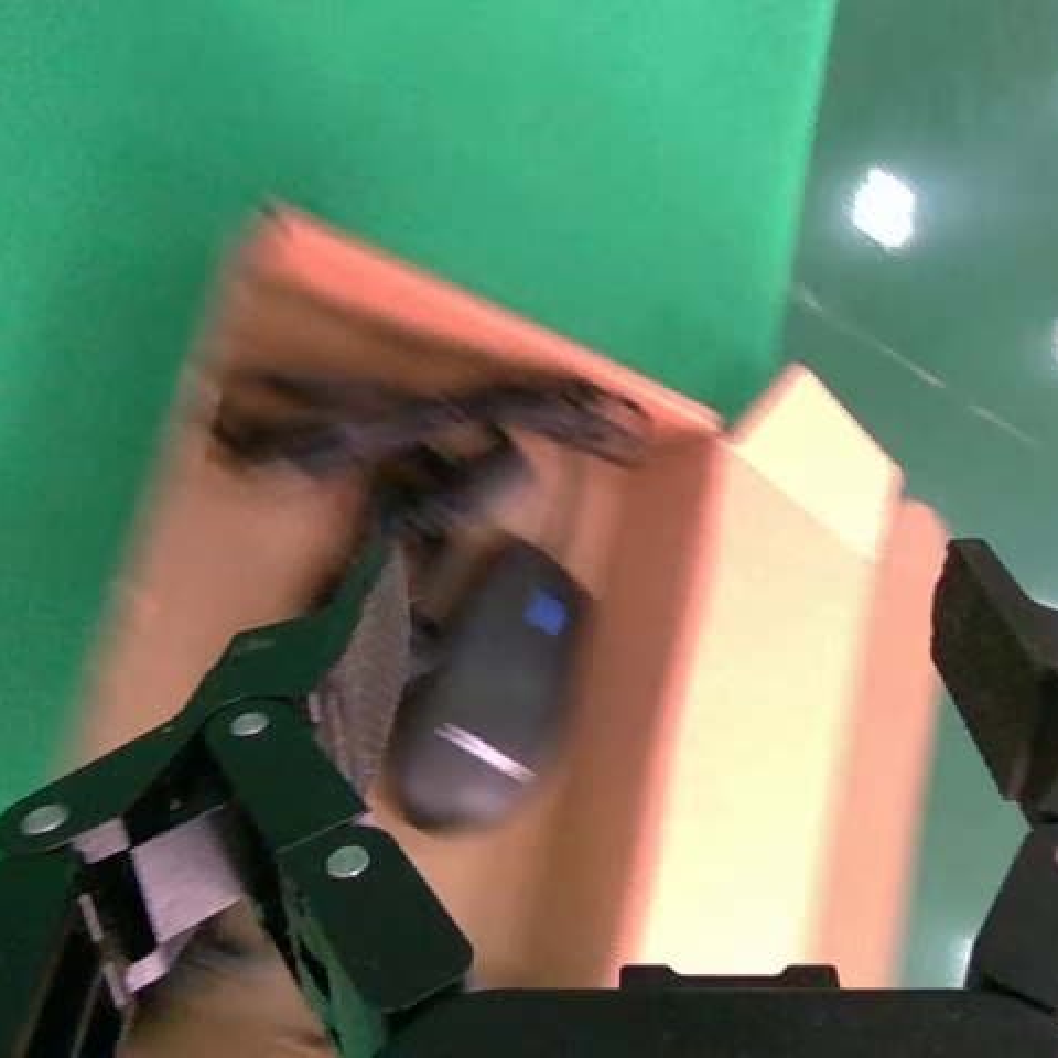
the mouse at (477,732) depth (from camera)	35 cm
